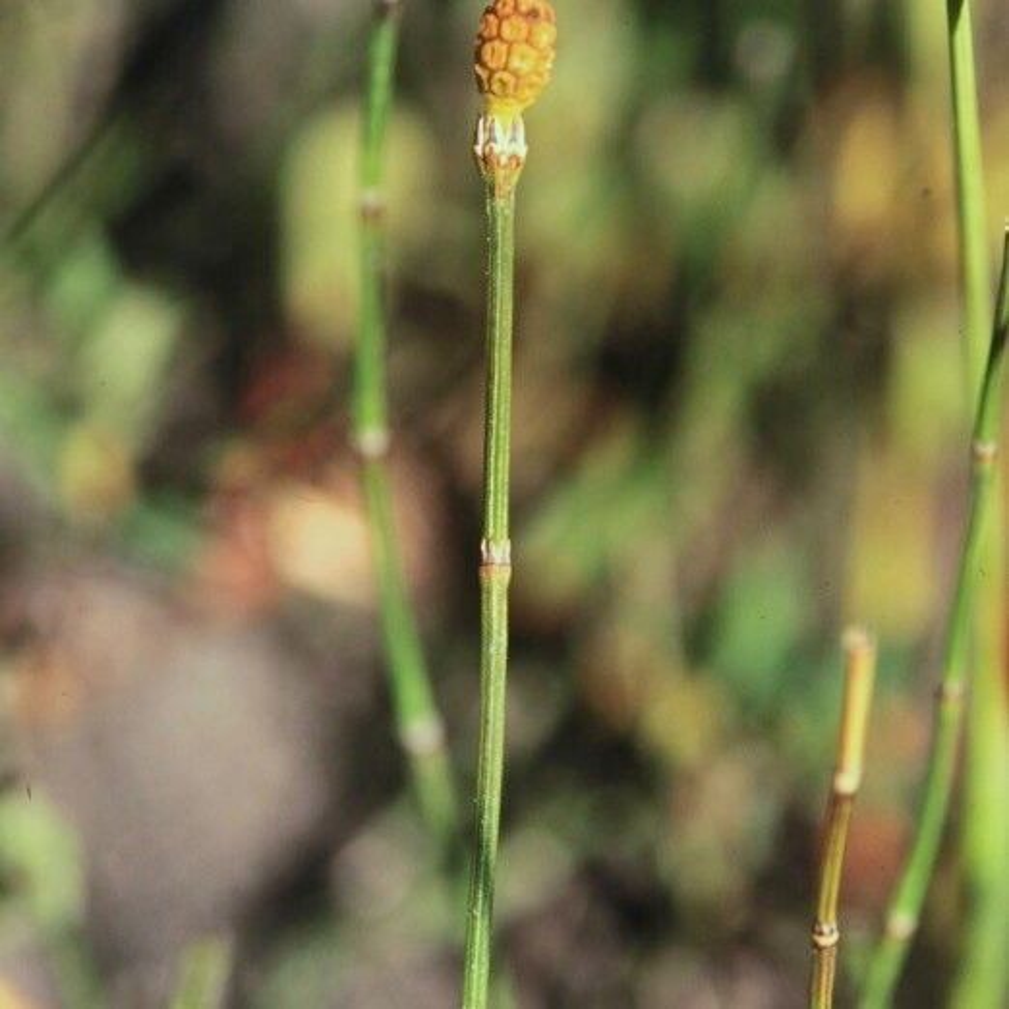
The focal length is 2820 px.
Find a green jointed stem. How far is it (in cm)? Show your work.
Pixel: (410, 671)
Endpoints: (368, 459), (449, 861)
Size in pixels = sqrt((449 - 368)^2 + (861 - 459)^2) = 410 px
Physical size: about 4.6 cm
Distance = focal length * physical size / size in pixels = 2820 * 4.6 / 410 = 31.6 cm
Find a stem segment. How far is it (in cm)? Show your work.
Pixel: (841, 810)
Endpoints: (818, 1008), (864, 633)
Size in pixels = sqrt((864 - 818)^2 + (1008 - 633)^2) = 378 px
Physical size: about 3.3 cm
Distance = focal length * physical size / size in pixels = 2820 * 3.3 / 378 = 24.6 cm
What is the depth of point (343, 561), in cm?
40.4
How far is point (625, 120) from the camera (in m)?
0.377
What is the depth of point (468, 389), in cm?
39.9
